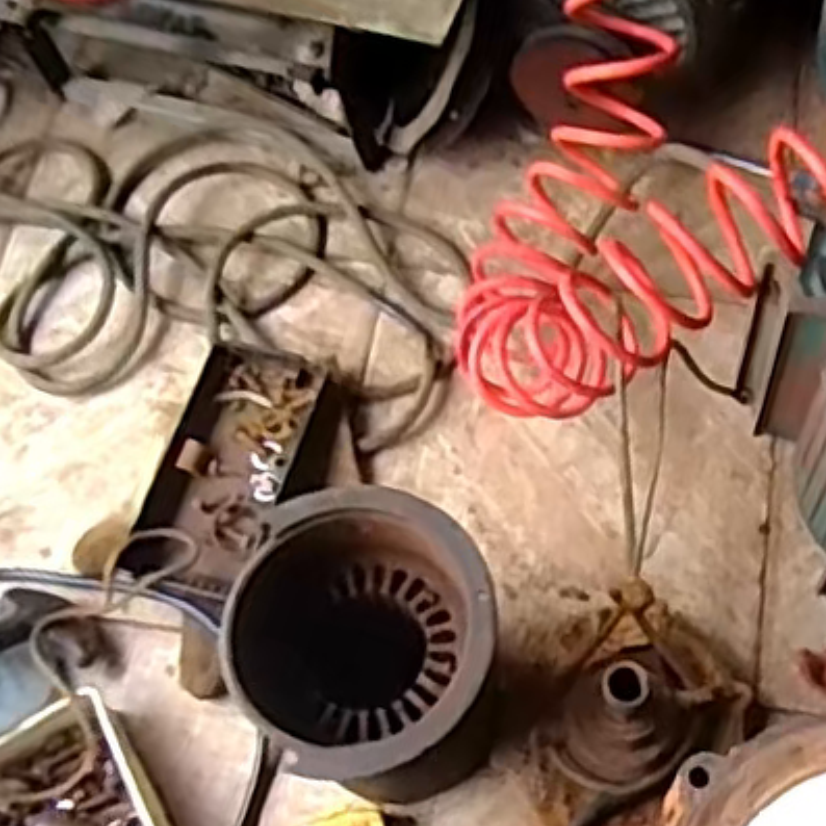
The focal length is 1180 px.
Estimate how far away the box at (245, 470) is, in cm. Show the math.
Edges: (294, 359), (192, 587)
Real size: about 17.3 cm
Apparent size = sqrt((294 - 192)^2 + (587 - 359)^2) = 250 px
Depth = focal length * real size / apparent size = 1180 * 17.3 / 250 = 81.7 cm
